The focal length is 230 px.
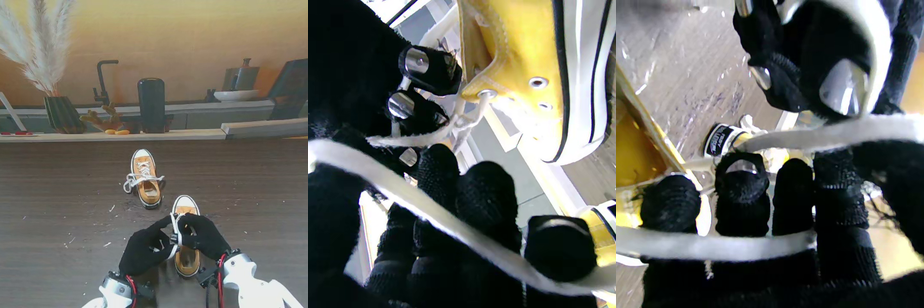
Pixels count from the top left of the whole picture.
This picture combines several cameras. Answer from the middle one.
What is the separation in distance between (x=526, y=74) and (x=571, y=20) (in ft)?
0.094

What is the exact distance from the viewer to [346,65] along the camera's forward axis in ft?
0.420

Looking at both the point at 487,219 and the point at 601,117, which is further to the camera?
the point at 601,117

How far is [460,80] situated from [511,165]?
464mm

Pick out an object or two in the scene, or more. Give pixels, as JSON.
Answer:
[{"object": "lace", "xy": [442, 212]}]

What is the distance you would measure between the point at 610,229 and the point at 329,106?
8.91 inches

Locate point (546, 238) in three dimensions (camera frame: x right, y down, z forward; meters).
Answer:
(0.024, 0.024, 0.068)

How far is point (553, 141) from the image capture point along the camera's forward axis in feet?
0.561

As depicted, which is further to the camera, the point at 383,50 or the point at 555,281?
the point at 383,50

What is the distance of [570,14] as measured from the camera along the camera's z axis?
8.6 cm

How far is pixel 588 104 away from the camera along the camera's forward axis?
136 mm

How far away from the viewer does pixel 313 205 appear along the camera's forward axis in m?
0.058

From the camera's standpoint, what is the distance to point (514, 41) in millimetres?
100

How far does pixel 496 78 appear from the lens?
0.117 metres

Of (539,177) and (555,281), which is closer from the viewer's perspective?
(555,281)

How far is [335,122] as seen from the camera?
13.1 centimetres

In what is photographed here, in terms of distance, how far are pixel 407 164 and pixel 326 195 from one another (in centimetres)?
6.8

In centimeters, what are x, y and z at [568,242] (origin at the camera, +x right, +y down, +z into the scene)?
(3.0, 2.5, 6.7)
